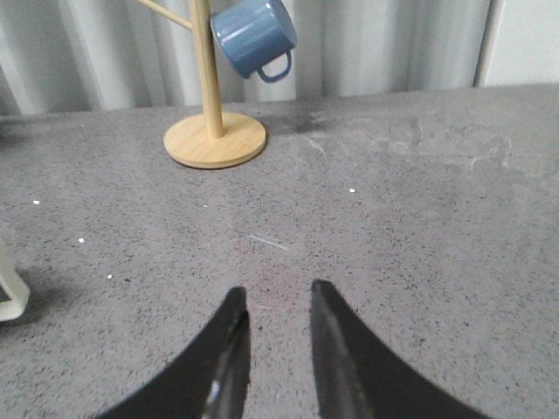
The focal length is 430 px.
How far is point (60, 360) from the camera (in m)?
0.30
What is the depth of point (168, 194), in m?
0.46
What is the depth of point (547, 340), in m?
0.29
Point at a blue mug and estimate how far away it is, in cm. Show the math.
Pixel: (255, 34)
Edges: (226, 57), (293, 24)
Apparent size = √((293 − 226)² + (57 − 24)²) = 75 px
True size ≈ 8.2 cm
Depth = focal length × true size / apparent size = 430 × 8.2 / 75 = 47.0 cm
